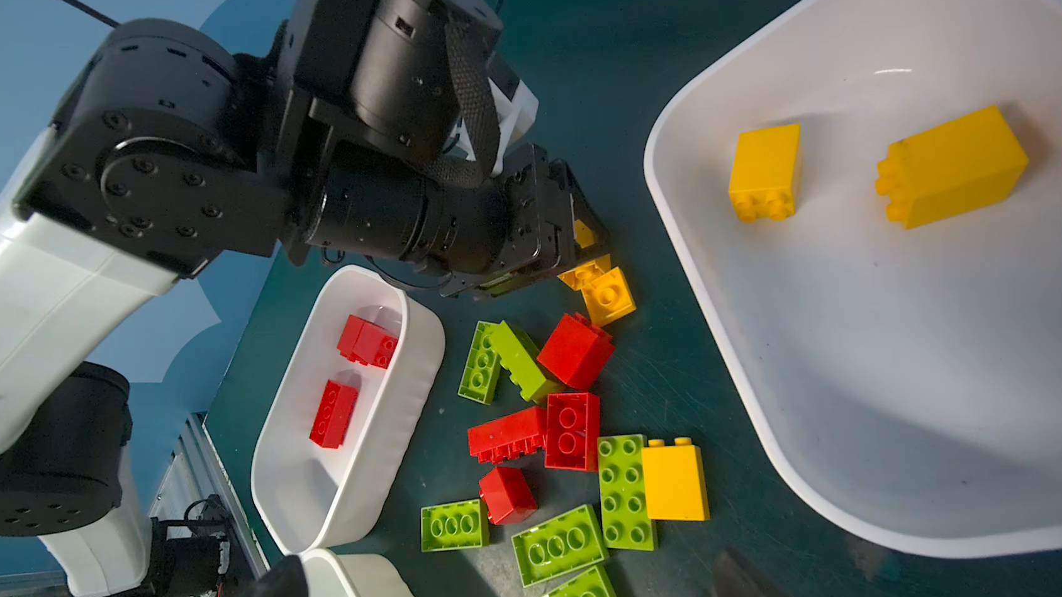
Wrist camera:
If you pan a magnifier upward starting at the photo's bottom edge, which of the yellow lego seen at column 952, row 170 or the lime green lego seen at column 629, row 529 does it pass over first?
The lime green lego.
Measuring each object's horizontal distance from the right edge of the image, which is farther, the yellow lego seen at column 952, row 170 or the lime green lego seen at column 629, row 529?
The lime green lego.
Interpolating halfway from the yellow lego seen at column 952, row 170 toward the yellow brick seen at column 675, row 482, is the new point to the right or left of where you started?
Left.
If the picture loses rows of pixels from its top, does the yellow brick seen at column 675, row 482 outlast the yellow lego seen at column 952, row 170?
Yes.
